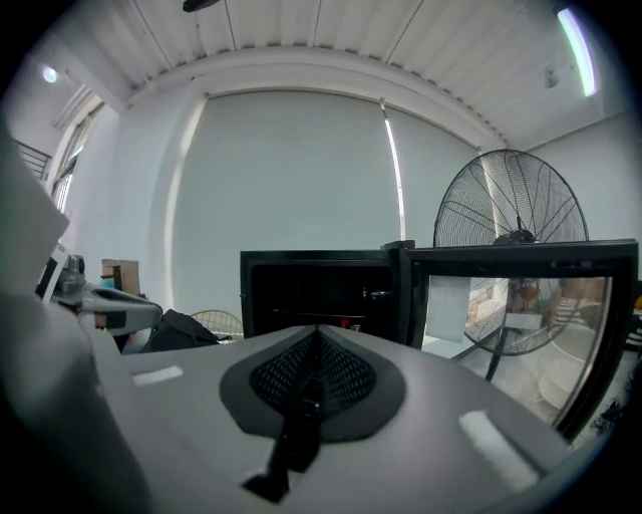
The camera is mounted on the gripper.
### Point [303, 222] — depth? Give it in millimeters. Roughly is fine. Digits only.
1019

### I need to know which is nearer the camera, point [260, 193] or point [329, 317].
point [329, 317]

### Give me the depth of point [205, 237]. Give it in millimeters. Roughly is fine. Digits only.
920

### Depth reading at point [358, 184]? Give it in millimeters. Roughly is fine. Digits only.
1082

### What's the z-distance of point [233, 161] from the camera? Give it in millimeters. Roughly is fine. Digits only.
952

### Report the point-to-point distance between point [387, 232] and point [205, 237]. Give it in millimeters. Roughly is fine. Digits only.
1344

### Looking at this photo, what's the depth of point [387, 232]? Give it in millimeters. Roughly is fine. Digits only.
1106

